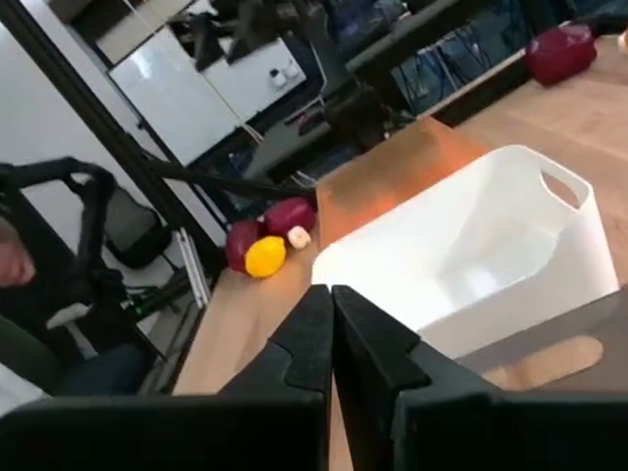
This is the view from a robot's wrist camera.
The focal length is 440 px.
Measured across, the yellow lemon located at (267, 252) comes to 6.0 cm.
In this image, the depth of the white bin is roughly 39.0 cm.
